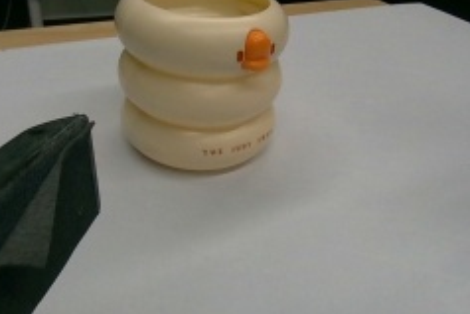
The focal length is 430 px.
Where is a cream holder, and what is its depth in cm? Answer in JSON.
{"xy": [202, 26], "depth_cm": 22.0}
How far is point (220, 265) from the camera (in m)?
0.21
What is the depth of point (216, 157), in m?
0.25
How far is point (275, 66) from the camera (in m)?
0.26
